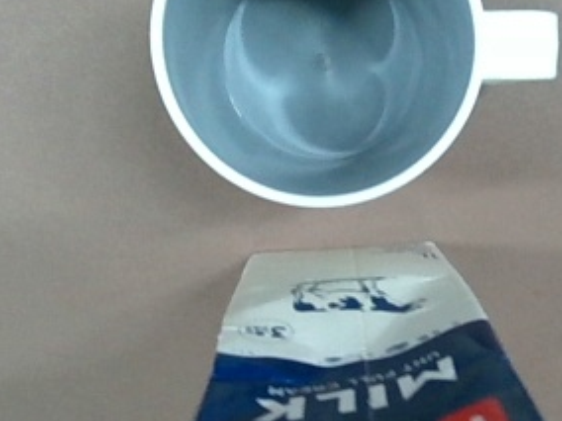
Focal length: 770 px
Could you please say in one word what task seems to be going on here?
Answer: Pouring
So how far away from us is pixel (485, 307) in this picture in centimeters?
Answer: 29.0 centimeters
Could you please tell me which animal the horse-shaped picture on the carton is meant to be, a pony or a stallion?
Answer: The picture on the carton actually appears to show a cow, not a horse.
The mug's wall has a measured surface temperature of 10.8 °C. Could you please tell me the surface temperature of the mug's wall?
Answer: The surface temperature of the mug's wall is 10.8 °C.
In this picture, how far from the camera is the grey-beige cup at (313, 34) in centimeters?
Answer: 27.9 centimeters
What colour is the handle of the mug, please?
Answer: White
